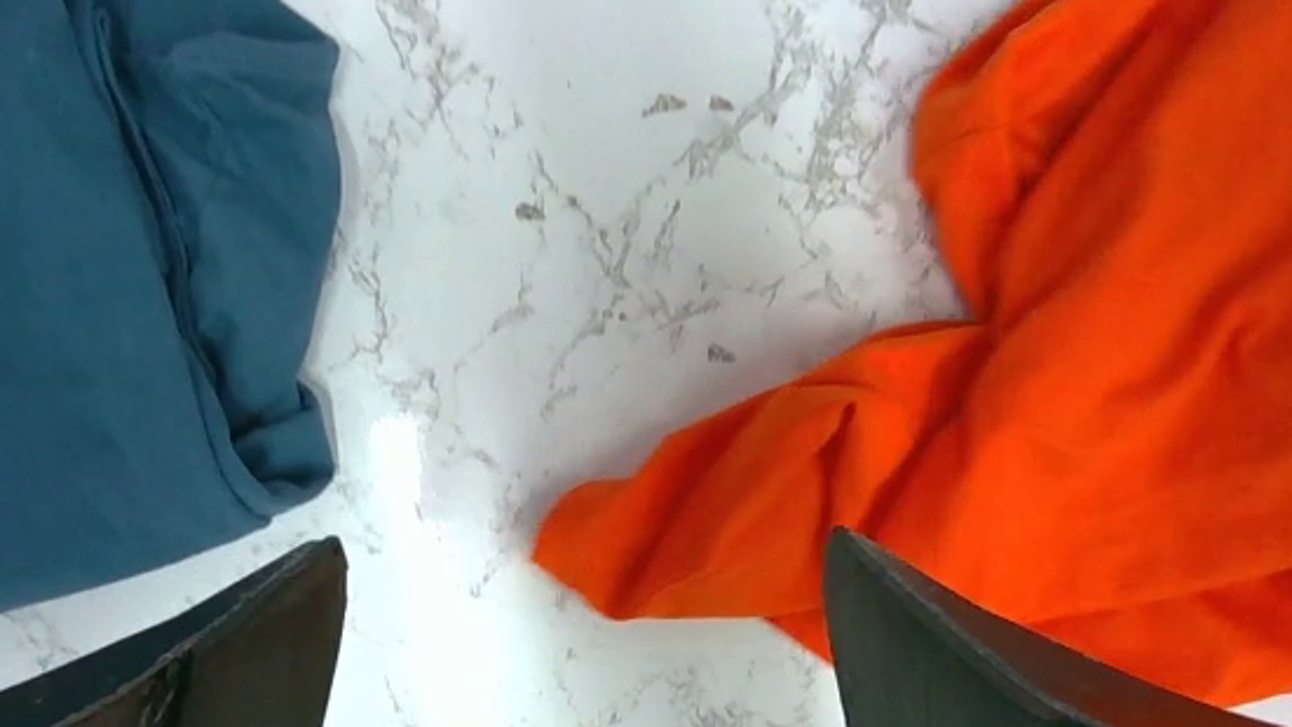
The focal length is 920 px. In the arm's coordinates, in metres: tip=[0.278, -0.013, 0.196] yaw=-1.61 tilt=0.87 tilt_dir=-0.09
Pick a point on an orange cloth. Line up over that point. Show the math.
Orange cloth: at (1096, 456)
Going straight down, the gripper lands at: (554, 480)
Gap right in the image ≈ 0.182 m
Gap up in the image ≈ 0.009 m
Image right, in the arm's axes = (cos(yaw), sin(yaw)) = (cos(-1.61), sin(-1.61)) = (-0.039, -0.999)
Image up, in the arm's axes = (-sin(yaw), cos(yaw)) = (0.999, -0.039)
Move = gap right * image right + gap up * image up = 0.182 * (-0.039, -0.999) + 0.009 * (0.999, -0.039) = (0.002, -0.182) m
Target = tip + move = (0.278, -0.013) + (0.002, -0.182) = (0.280, -0.195) m
Distance to move = sqrt(0.002^2 + (-0.182)^2) = 0.182 m
Lined up to begin with (within 0.02 m)? 0.182 >= 0.02, so no
